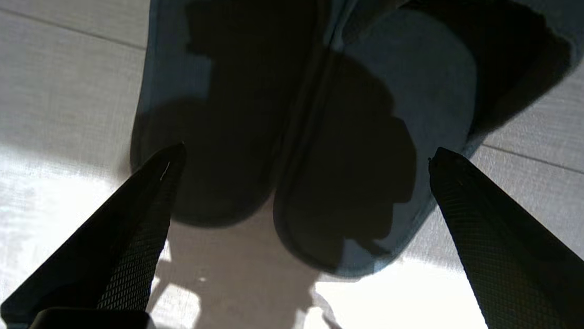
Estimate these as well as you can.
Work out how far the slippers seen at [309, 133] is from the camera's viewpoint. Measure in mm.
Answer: I'd say 190 millimetres.
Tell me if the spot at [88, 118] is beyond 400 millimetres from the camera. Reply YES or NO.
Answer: NO.
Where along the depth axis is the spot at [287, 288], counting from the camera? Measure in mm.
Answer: Estimated at 204 millimetres.
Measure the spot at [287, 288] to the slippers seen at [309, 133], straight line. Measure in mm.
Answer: About 93 millimetres, straight-line.
